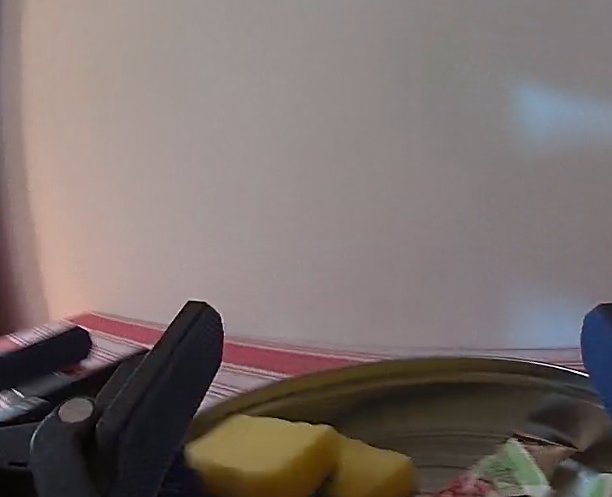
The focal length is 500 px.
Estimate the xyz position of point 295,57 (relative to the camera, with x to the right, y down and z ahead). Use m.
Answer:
(-0.016, -0.207, 0.522)

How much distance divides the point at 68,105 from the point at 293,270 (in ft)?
1.741

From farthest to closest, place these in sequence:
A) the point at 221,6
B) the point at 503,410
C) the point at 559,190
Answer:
the point at 221,6, the point at 559,190, the point at 503,410

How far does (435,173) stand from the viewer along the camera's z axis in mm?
467

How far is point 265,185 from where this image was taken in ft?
1.923

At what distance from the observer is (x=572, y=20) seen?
35.8 cm

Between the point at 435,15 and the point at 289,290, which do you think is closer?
the point at 435,15

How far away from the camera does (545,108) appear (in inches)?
15.50

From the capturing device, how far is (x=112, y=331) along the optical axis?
0.700 meters

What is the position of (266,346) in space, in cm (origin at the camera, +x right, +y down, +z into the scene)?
(-4.6, 11.1, 56.4)

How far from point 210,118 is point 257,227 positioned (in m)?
0.149

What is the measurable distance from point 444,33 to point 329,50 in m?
0.127

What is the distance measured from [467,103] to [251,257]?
0.324 meters

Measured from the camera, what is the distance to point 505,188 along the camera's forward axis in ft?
1.422

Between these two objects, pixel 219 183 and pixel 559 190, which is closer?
pixel 559 190

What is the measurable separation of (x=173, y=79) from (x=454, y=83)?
383 millimetres

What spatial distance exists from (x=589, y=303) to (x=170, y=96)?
0.565m

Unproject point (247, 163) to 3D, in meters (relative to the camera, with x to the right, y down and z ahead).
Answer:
(-0.070, -0.099, 0.592)

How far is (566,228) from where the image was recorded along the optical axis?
16.15 inches

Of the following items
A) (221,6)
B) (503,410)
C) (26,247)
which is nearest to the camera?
(503,410)

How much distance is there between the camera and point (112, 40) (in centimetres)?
69.4

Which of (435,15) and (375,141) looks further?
(375,141)

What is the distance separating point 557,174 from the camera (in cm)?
40.3
